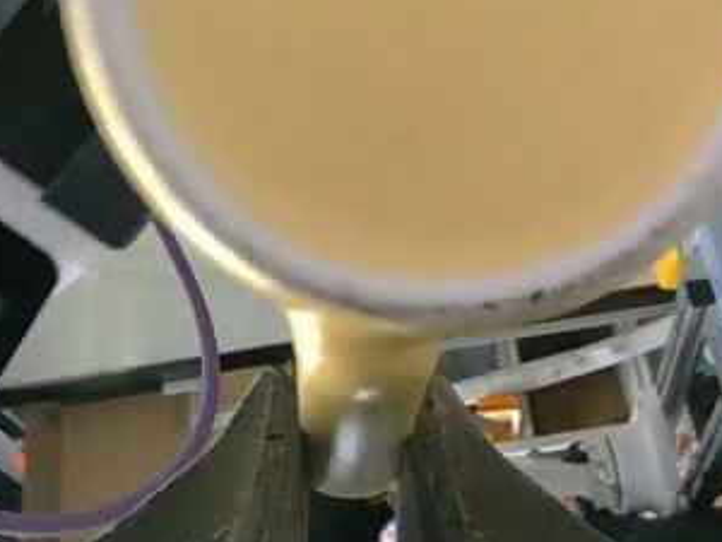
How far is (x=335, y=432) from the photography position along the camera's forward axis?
0.113m

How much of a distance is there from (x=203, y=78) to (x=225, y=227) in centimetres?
1.3

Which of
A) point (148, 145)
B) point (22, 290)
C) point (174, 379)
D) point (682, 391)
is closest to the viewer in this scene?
point (148, 145)

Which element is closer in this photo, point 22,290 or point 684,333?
point 22,290

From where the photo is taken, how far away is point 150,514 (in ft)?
0.286

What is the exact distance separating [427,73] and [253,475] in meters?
0.044

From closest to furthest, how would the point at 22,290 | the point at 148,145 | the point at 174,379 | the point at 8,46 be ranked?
1. the point at 148,145
2. the point at 8,46
3. the point at 22,290
4. the point at 174,379

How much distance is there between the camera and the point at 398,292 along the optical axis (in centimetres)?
8.0

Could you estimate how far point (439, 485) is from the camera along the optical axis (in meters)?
0.093

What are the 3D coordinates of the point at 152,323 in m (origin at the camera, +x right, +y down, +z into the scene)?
(-0.631, 0.160, 2.855)

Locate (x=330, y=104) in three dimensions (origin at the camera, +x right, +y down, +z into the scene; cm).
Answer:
(-0.3, -1.4, 8.1)

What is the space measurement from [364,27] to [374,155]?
0.011 meters

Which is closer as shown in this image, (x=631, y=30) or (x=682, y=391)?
(x=631, y=30)

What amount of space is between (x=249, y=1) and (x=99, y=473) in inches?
116.00

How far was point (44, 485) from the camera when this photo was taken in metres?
2.866

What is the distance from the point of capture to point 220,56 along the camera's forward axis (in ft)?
0.260

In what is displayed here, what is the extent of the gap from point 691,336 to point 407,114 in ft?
3.169

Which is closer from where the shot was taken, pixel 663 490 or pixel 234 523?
pixel 234 523

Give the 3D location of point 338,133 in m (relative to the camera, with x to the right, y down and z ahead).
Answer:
(-0.002, -0.012, 0.081)

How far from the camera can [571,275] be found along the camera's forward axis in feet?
0.256

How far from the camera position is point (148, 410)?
115.48 inches

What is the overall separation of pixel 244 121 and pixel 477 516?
0.041 meters

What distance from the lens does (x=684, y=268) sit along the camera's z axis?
979 millimetres
